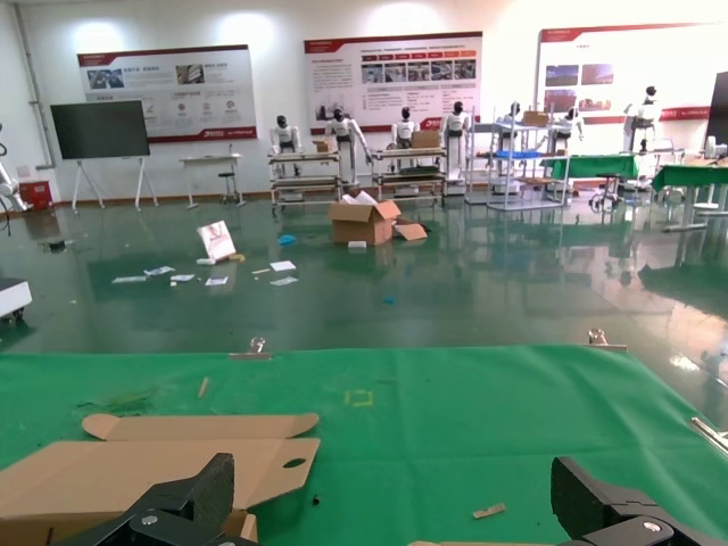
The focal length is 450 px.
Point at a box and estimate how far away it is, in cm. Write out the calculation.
Location: (357, 222)
Endpoints: (332, 224), (392, 223)
Apparent size = sqrt((392 - 332)^2 + (224 - 223)^2) = 60 px
True size: about 57.6 cm
Distance = focal length * true size / apparent size = 450 * 57.6 / 60 = 432.0 cm
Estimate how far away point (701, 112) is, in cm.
628.0
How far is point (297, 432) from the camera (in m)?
0.550
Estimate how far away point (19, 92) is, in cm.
594.5
